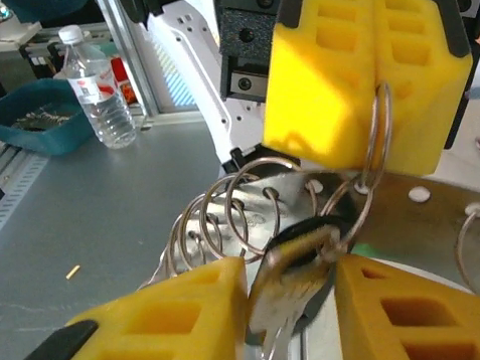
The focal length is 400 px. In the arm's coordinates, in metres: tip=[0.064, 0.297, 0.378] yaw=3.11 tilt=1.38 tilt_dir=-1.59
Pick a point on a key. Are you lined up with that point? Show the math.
Key: pixel (293, 271)
Where the gripper would land if lowered vertically: (289, 278)
Gap right in the picture ≈ 0.002 m
Gap up in the picture ≈ -0.004 m
Picture right, in the arm's axes = (cos(yaw), sin(yaw)) = (cos(3.11), sin(3.11)) = (-1.000, 0.032)
Picture up, in the arm's axes = (-sin(yaw), cos(yaw)) = (-0.032, -1.000)
Move = gap right * picture right + gap up * picture up = 0.002 * (-1.000, 0.032) + (-0.004) * (-0.032, -1.000) = (-0.002, 0.004) m
New position = tip + move = (0.064, 0.297) + (-0.002, 0.004) = (0.062, 0.301) m
Length of the move = sqrt((-0.002)^2 + 0.004^2) = 0.004 m
Lined up (within 0.02 m)? 0.004 < 0.02, so yes
